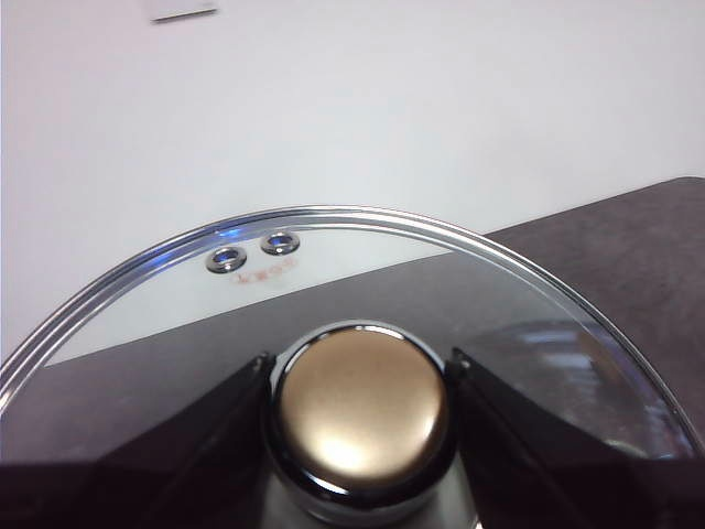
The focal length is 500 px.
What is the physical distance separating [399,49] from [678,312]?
0.591m

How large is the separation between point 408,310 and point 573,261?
333 mm

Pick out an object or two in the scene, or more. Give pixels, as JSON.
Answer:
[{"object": "lid", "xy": [331, 319]}]

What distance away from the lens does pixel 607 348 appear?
0.188 meters

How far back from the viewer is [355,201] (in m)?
0.878

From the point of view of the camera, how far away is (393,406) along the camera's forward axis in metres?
0.100

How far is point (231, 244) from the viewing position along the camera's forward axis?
0.233m

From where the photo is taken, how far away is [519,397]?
10.1 centimetres

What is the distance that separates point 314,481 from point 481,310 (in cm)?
73.3

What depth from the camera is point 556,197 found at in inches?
41.50

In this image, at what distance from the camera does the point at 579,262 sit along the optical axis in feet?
2.988

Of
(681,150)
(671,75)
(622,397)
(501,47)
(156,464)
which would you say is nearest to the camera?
(156,464)

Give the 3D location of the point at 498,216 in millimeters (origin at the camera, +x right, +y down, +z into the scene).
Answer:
(280, -99, 1019)

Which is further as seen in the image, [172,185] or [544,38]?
[544,38]

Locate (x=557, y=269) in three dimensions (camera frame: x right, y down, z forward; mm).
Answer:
(354, 8, 901)

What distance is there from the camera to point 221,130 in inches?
29.54

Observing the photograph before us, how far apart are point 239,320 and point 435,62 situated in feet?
1.789

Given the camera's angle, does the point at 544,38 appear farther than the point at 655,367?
Yes
